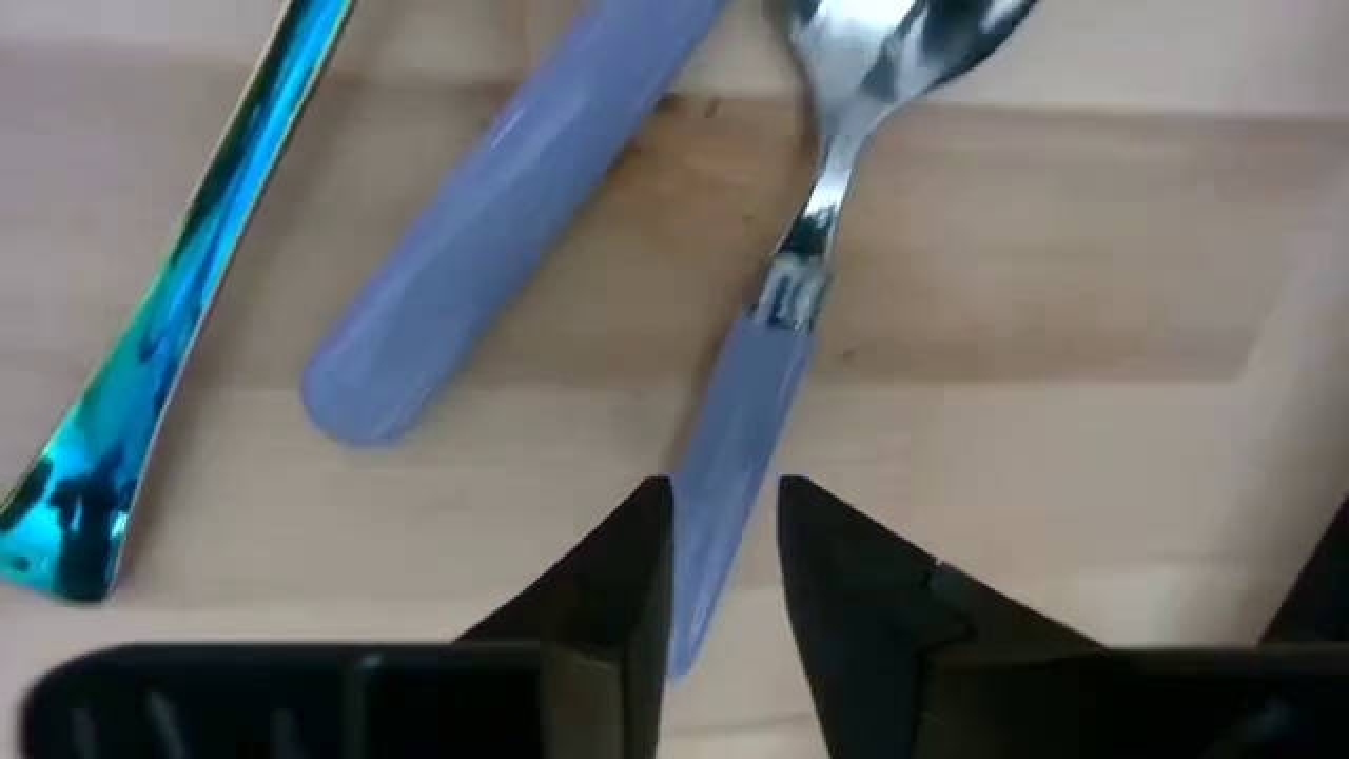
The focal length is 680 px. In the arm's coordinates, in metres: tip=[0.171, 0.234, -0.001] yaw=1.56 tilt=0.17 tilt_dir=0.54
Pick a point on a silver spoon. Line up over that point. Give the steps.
Silver spoon: at (785, 317)
Going straight down, the gripper lands at: (729, 480)
Gap right in the image ~ 0.009 m
Gap up in the image ~ 0.027 m
Image right, in the arm's axes = (cos(yaw), sin(yaw)) = (cos(1.56), sin(1.56)) = (0.011, 1.000)
Image up, in the arm's axes = (-sin(yaw), cos(yaw)) = (-1.000, 0.011)
Move = gap right * image right + gap up * image up = 0.009 * (0.011, 1.000) + 0.027 * (-1.000, 0.011) = (-0.027, 0.009) m
New position = tip + move = (0.171, 0.234) + (-0.027, 0.009) = (0.144, 0.243) m
Distance to move = sqrt((-0.027)**2 + 0.009**2) = 0.028 m
Lined up already (within 0.02 m)? 0.028 >= 0.02, so no
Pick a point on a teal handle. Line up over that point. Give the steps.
Teal handle: at (192, 277)
Going straight down, the gripper lands at: (729, 480)
Gap right in the image ~ -0.074 m
Gap up in the image ~ 0.037 m
Image right, in the arm's axes = (cos(yaw), sin(yaw)) = (cos(1.56), sin(1.56)) = (0.011, 1.000)
Image up, in the arm's axes = (-sin(yaw), cos(yaw)) = (-1.000, 0.011)
Move = gap right * image right + gap up * image up = -0.074 * (0.011, 1.000) + 0.037 * (-1.000, 0.011) = (-0.038, -0.074) m
New position = tip + move = (0.171, 0.234) + (-0.038, -0.074) = (0.133, 0.160) m
Distance to move = sqrt((-0.038)**2 + (-0.074)**2) = 0.083 m
Lined up already (within 0.02 m)? 0.083 >= 0.02, so no
